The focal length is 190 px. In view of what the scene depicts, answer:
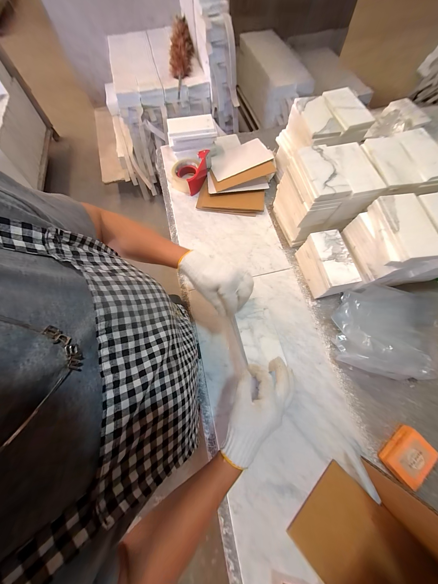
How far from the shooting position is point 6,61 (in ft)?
4.767

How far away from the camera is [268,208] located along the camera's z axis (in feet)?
2.091

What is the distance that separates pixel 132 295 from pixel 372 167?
58.6cm

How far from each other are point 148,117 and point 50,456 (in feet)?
5.924

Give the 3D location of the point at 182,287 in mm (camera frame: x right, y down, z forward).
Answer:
(-104, -14, 537)

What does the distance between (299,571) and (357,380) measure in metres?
0.367

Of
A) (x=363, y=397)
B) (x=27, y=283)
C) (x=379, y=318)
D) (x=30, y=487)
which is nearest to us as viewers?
(x=30, y=487)

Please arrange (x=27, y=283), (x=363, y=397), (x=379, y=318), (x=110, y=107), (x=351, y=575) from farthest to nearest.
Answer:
1. (x=110, y=107)
2. (x=379, y=318)
3. (x=363, y=397)
4. (x=351, y=575)
5. (x=27, y=283)

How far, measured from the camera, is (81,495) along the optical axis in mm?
125

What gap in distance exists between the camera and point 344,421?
16.69 inches

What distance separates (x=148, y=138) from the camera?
138.0cm

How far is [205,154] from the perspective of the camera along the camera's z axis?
608 mm

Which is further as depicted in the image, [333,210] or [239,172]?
[239,172]

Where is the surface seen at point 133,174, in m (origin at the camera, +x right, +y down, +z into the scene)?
(-0.682, -0.938, 1.491)

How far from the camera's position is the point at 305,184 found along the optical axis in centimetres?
43.0

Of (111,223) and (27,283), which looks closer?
(27,283)

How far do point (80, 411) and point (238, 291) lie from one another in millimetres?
262

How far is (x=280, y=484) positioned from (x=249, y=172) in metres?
0.823

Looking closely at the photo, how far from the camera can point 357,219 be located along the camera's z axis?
441 millimetres

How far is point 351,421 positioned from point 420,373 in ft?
0.615

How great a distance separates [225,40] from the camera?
3.582 ft

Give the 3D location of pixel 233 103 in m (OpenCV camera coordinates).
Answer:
(0.097, -1.232, 1.219)

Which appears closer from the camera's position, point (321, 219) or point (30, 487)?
point (30, 487)
